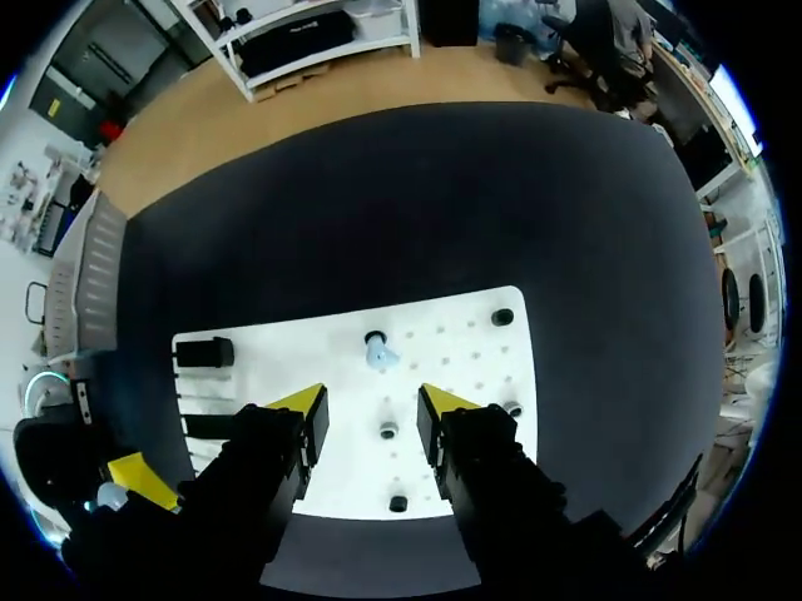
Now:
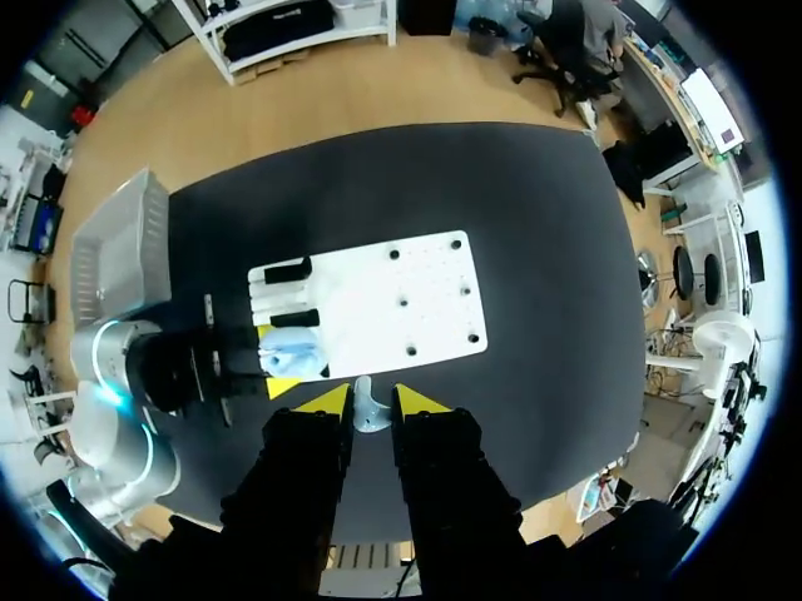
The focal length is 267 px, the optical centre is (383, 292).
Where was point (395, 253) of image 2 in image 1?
[375, 337]
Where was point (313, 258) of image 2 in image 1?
[243, 333]
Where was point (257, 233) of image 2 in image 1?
[187, 281]
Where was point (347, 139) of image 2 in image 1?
[319, 132]
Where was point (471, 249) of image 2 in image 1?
[528, 325]
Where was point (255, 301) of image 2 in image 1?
[180, 380]
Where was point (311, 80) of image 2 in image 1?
[332, 95]
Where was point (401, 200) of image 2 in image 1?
[398, 229]
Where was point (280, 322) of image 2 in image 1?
[196, 425]
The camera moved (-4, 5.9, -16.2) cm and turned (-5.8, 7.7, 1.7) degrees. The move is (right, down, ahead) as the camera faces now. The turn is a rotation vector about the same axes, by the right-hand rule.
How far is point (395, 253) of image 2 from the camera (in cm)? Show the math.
In image 1: (375, 337)
Lens distortion: small
With the camera's turn undone = (375, 337) rotated by (5.8, -7.7, -1.7) degrees = (340, 311)
Parallax in y = 311 − 253 = 58 px
Pixels from centre = 311 − 292 = 19 px
Depth = (focal length × move down − pixels from centre × move ahead) / parallax = (267 × 5.9 − 19 × (-16.2)) / 58 = (1575.3 − (-307.8)) / 58 = 1883.1 / 58 = 32.5 cm
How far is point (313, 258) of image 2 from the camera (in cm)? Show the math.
In image 1: (243, 333)
Lens distortion: too large to triangulate
Depth ≈ 33.2 cm
